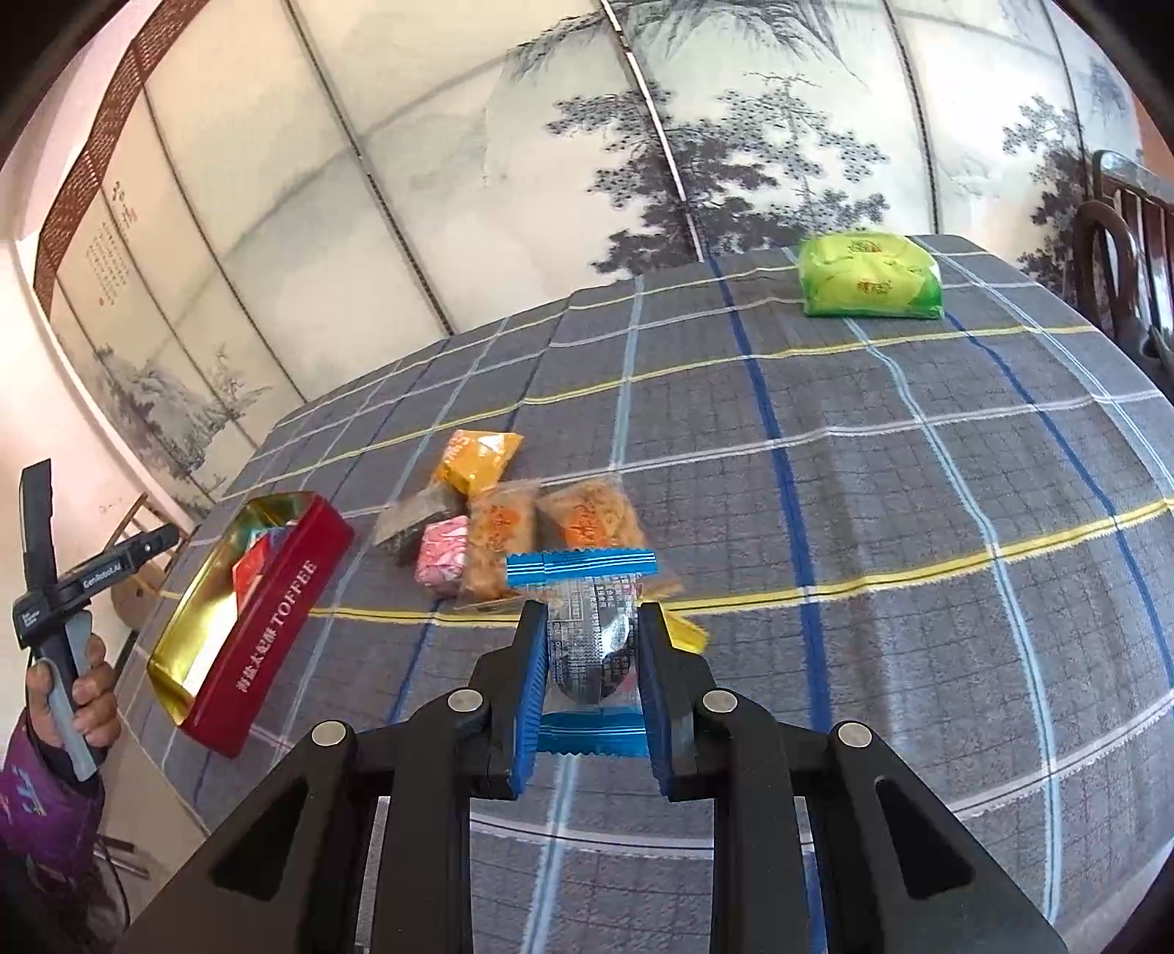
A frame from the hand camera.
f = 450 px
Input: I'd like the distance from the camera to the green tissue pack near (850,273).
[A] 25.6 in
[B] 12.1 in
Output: [B] 12.1 in
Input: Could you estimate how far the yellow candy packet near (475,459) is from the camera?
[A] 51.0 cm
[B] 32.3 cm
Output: [B] 32.3 cm
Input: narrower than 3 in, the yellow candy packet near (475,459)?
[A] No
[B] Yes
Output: [B] Yes
